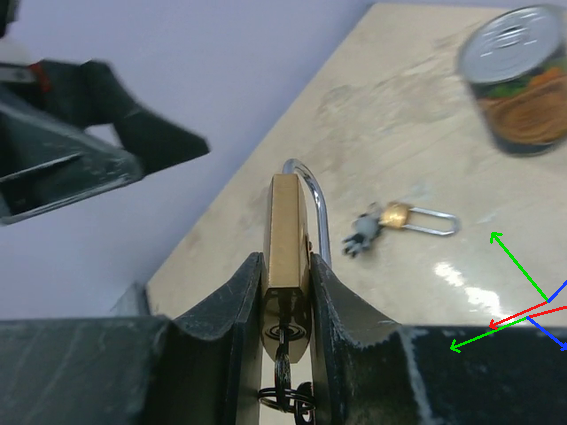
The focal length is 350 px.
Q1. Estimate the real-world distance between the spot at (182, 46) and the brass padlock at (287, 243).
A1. 56.3cm

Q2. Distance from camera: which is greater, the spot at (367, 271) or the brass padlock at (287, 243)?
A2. The spot at (367, 271)

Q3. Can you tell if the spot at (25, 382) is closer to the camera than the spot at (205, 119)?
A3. Yes

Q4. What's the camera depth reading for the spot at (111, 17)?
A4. 50.1cm

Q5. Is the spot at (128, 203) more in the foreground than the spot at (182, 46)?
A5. No

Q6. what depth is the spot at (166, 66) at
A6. 56.3cm

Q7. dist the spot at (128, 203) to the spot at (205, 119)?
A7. 21.2cm

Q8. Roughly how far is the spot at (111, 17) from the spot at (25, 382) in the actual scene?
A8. 61.0cm

